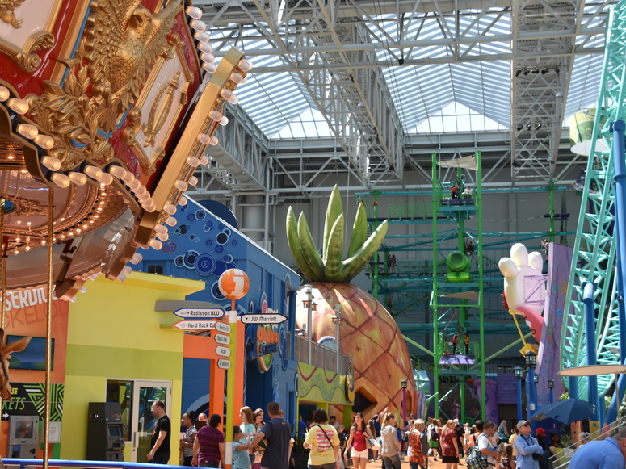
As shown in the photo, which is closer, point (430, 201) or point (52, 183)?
point (52, 183)

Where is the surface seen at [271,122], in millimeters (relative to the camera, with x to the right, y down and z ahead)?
(-1779, -4839, 34314)

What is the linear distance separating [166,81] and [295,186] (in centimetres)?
3562

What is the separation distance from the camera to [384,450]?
1178cm

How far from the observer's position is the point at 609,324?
17.3 metres

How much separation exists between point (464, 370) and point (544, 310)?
45.0 ft

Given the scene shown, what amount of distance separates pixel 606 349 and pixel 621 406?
5533 millimetres

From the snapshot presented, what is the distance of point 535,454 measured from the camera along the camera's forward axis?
954cm

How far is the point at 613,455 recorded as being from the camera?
13.2 ft

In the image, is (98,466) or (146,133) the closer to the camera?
(146,133)

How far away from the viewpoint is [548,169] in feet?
124

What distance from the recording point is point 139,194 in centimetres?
439

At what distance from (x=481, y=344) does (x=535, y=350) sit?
679cm

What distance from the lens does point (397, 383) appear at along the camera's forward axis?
29.2 m

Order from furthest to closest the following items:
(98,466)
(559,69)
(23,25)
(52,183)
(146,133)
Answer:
(559,69) > (98,466) > (146,133) > (52,183) > (23,25)

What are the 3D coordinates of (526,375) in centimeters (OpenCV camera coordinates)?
(757, 502, 2866)

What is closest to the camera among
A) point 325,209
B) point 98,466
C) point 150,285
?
point 98,466

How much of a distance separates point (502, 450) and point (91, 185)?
33.4 feet

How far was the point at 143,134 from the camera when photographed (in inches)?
168

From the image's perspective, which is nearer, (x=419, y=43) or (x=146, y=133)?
(x=146, y=133)

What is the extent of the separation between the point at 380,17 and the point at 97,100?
22102mm

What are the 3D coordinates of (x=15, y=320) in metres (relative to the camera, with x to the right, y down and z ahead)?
(-4.13, 1.19, 10.91)

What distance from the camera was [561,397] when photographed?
2003cm
